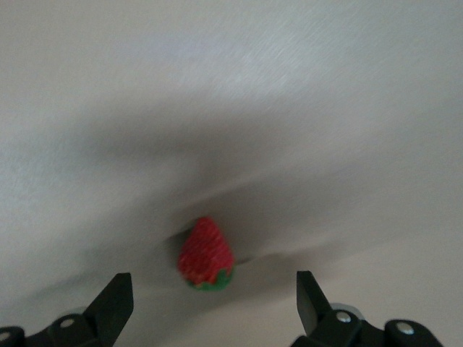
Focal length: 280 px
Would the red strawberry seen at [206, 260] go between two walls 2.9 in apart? Yep.
